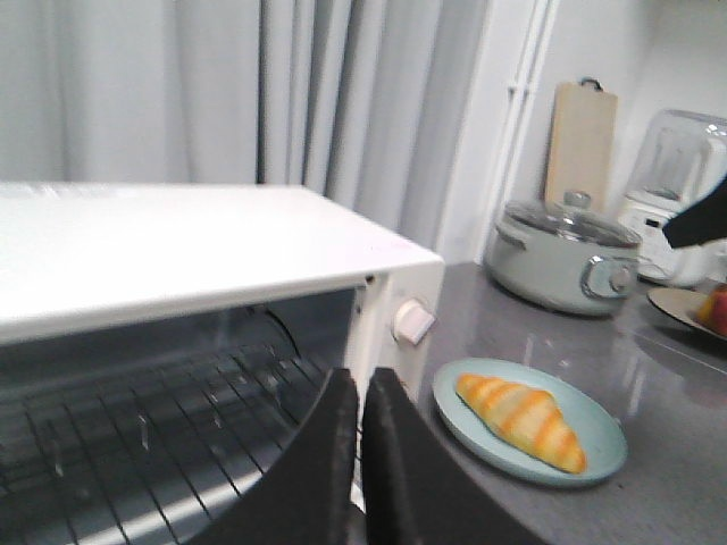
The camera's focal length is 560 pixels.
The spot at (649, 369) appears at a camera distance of 30.3in.
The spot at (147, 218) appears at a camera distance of 16.2in.
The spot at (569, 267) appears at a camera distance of 34.6in.
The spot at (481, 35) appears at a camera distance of 36.5in.
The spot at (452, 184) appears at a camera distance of 39.5in.
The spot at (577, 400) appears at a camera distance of 25.3in.
